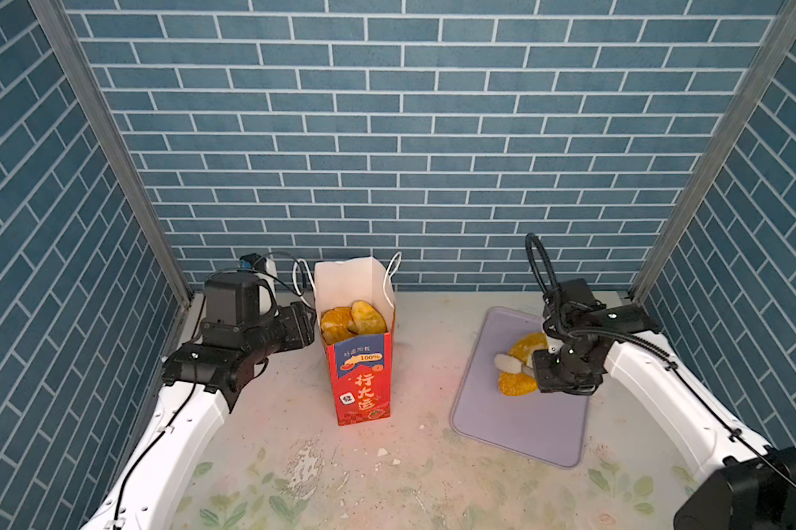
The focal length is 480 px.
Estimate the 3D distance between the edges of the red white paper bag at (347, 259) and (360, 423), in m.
0.331
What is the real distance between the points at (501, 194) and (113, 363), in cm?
89.2
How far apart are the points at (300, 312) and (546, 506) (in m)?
0.580
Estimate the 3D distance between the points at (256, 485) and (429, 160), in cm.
74.5
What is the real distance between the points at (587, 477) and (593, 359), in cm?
41.4
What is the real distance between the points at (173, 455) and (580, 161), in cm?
94.4
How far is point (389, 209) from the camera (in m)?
1.095
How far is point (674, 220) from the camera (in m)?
1.092
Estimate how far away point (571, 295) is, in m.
0.676
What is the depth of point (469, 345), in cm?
113.4
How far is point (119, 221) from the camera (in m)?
1.000
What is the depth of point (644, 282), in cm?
125.1
